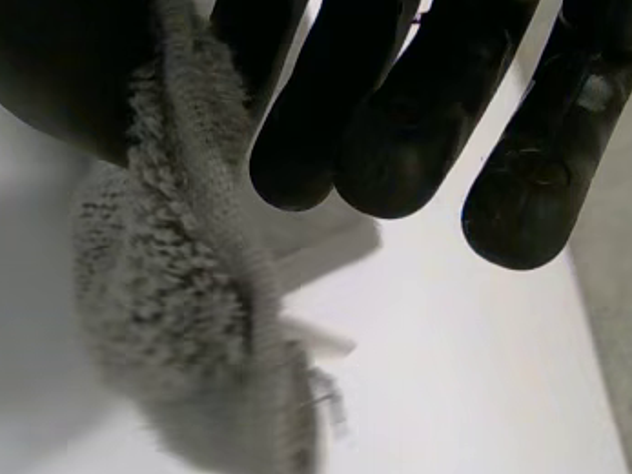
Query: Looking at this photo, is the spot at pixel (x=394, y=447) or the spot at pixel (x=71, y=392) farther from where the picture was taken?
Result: The spot at pixel (x=394, y=447)
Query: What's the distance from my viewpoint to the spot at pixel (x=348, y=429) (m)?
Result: 0.387 meters
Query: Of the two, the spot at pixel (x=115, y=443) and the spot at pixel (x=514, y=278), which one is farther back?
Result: The spot at pixel (x=514, y=278)
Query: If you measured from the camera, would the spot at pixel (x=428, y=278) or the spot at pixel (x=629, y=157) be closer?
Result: The spot at pixel (x=428, y=278)
